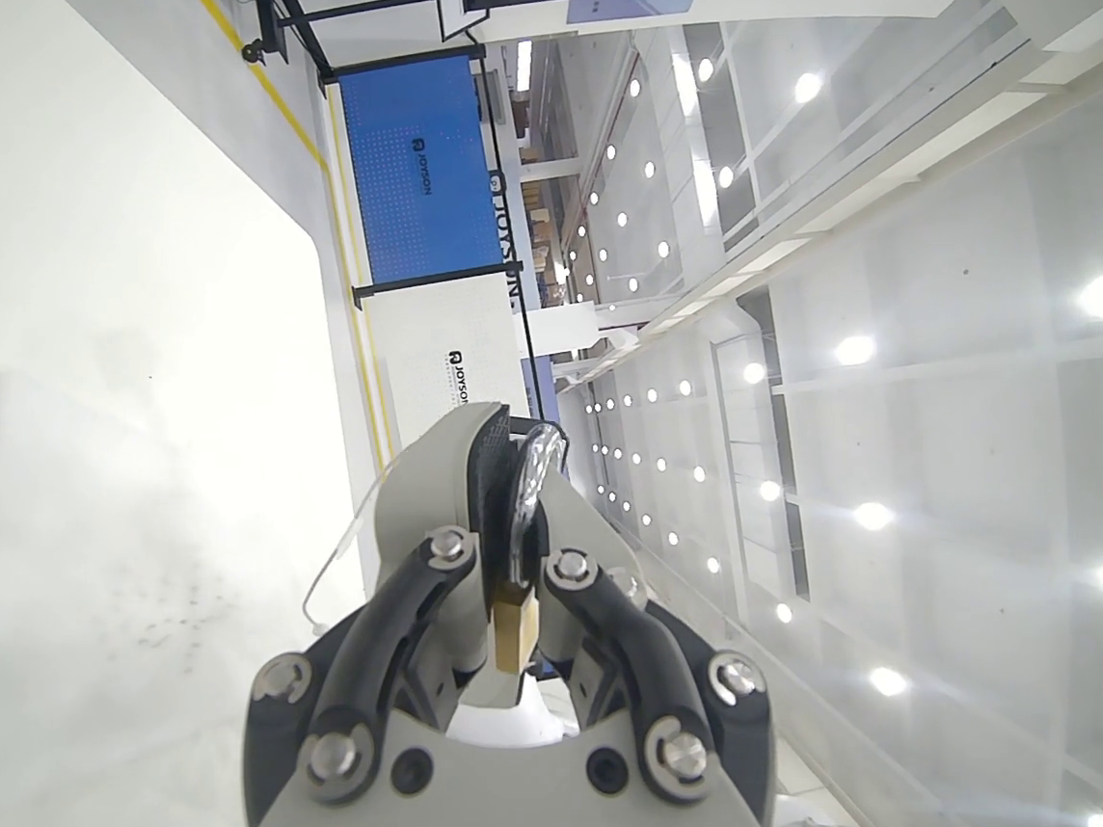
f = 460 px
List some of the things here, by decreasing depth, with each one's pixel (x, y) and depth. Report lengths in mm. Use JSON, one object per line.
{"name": "ceiling light", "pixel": [889, 682], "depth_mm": 4117}
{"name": "ceiling light", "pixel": [871, 516], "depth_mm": 4075}
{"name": "ceiling light", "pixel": [858, 350], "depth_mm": 3965}
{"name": "ceiling light", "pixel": [808, 86], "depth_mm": 3662}
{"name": "blue partition panel", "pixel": [416, 136], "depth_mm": 2856}

